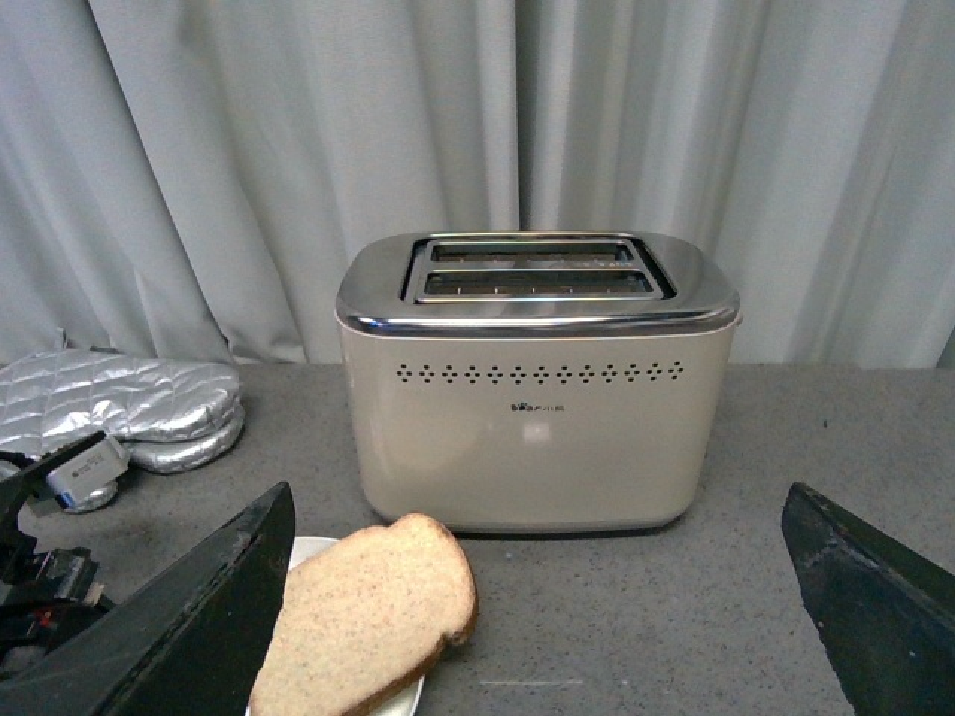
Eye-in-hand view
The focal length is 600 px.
- What is the full left/right, up/down, forward/back move of the jaws toward the bread? Reply in plain English.
- To bring the fingertips to the bread, the gripper must move 7 cm to the left, 23 cm down and 16 cm forward.
- Relative to the gripper, how far over to the left or right is the white plate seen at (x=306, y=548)? Reply in plain English.
- For the fingers to line up with the white plate, the hand should shift 13 cm to the left.
- distance camera the toaster
Reply in plain English.
- The estimated depth of the toaster from the camera is 35 cm.
- To aim straight at the white plate, how far up or down in the gripper's own frame should the gripper travel? Reply in plain English.
- In the eye-in-hand camera, the up/down gap between the gripper's aim and the white plate is 24 cm down.
- how far ahead of the gripper tips is the white plate along its axis
Reply in plain English.
- Measured along the approach axis, the fingertips are short of the white plate by 21 cm.
- Relative to where the hand is now, is the toaster left or right? Reply in plain English.
- To line up with the toaster, the gripper must shift right.
